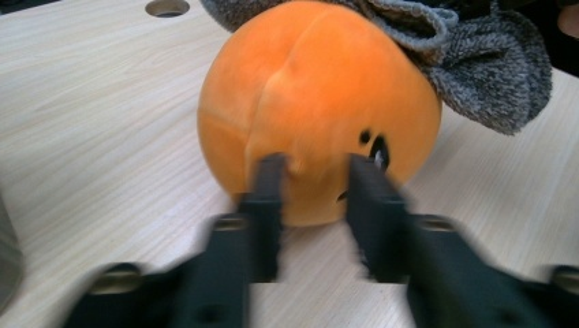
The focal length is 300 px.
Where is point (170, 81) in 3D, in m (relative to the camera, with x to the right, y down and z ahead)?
(-0.106, -0.074, 0.262)

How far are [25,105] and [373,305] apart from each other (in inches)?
11.37

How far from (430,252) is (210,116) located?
78 millimetres

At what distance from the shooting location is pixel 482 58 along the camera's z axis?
0.437 ft

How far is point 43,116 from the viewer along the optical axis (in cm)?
22.4

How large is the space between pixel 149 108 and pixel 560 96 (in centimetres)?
39.2

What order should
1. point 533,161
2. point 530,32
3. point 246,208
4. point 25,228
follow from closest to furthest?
1. point 246,208
2. point 530,32
3. point 25,228
4. point 533,161

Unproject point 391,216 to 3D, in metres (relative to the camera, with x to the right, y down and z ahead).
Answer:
(0.025, 0.013, 0.074)

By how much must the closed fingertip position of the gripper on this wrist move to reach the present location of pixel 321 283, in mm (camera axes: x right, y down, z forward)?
(8, 60, 53)

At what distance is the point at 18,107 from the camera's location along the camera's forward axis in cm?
22.8

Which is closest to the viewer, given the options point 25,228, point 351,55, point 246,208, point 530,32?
point 246,208

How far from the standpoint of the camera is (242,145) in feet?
0.322

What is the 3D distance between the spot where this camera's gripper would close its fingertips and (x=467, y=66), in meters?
0.095

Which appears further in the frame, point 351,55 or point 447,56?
point 447,56

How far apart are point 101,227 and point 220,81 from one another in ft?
0.435

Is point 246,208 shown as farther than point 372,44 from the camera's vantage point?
No

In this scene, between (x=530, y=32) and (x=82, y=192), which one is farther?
(x=82, y=192)

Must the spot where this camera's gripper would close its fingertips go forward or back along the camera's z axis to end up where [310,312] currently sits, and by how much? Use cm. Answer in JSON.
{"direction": "forward", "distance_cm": 4.4}

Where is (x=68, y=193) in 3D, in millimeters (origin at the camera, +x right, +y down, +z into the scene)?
(-140, 19, 187)

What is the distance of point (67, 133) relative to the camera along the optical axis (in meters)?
0.217

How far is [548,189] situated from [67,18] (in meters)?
0.474

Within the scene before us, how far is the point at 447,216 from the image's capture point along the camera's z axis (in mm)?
200

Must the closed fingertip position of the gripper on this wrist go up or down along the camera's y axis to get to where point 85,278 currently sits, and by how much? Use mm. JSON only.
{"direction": "down", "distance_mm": 54}

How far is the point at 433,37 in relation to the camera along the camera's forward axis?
11.3 cm

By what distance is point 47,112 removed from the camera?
227 millimetres

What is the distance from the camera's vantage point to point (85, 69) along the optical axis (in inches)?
10.35

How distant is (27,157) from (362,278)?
0.233 metres
